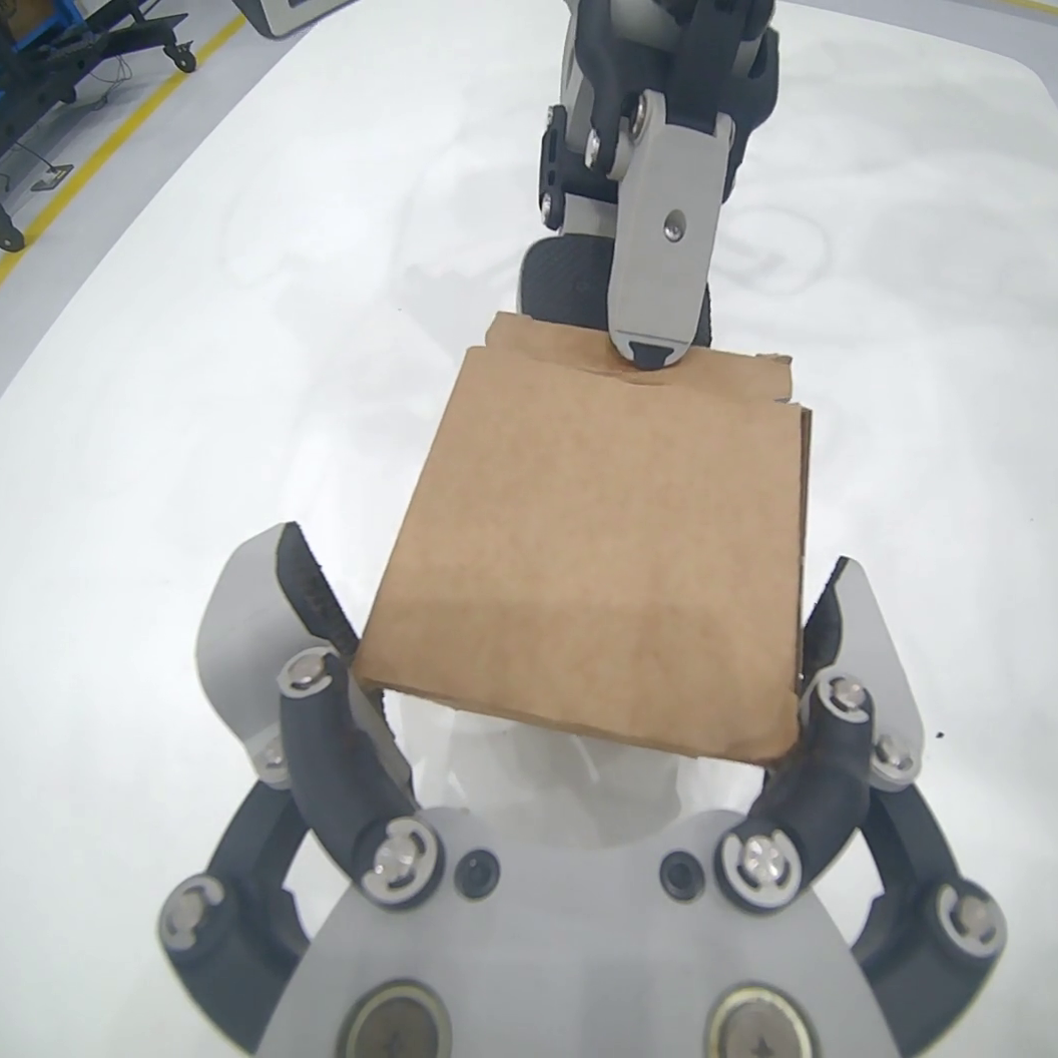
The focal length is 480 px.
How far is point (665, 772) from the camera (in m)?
0.153
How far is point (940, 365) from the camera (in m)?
0.224
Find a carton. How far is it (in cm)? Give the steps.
Position in the image: (593, 560)
Edges: (410, 504), (803, 567)
Span in pixels = √((803 - 410)² + (567 - 504)²) = 398 px
True span ≈ 8.5 cm
Depth = focal length · true span / span in pixels = 480 · 8.5 / 398 = 10.3 cm
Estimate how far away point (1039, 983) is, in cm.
12.9
